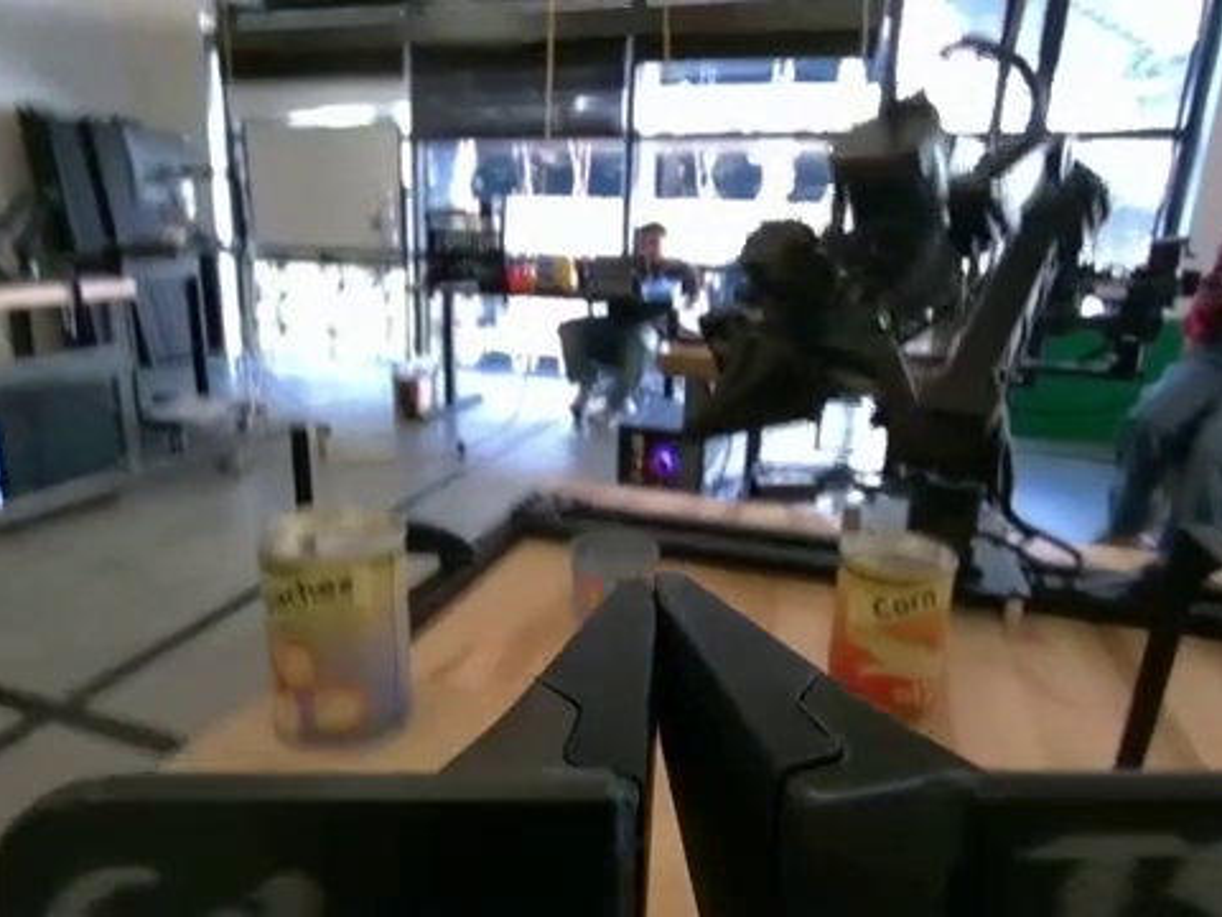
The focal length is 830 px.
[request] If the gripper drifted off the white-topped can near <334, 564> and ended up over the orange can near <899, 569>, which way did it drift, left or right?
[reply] Right.
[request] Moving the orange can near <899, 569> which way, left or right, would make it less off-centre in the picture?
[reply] Left.
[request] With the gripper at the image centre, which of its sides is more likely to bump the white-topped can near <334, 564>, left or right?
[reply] Left.
